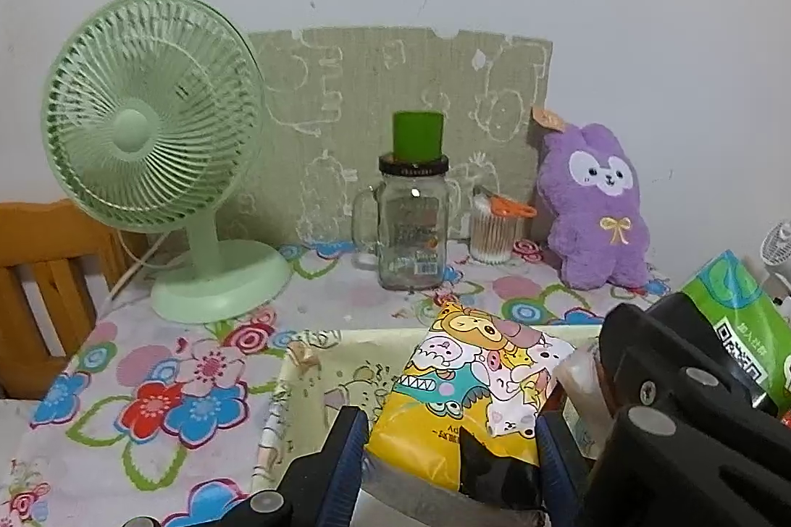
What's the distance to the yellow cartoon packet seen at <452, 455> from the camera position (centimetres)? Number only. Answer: 9.8
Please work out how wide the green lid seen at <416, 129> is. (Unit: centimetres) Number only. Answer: 4.7
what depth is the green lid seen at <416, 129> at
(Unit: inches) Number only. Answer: 16.1
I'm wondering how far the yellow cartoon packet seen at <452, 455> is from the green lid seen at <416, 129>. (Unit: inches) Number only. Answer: 14.6
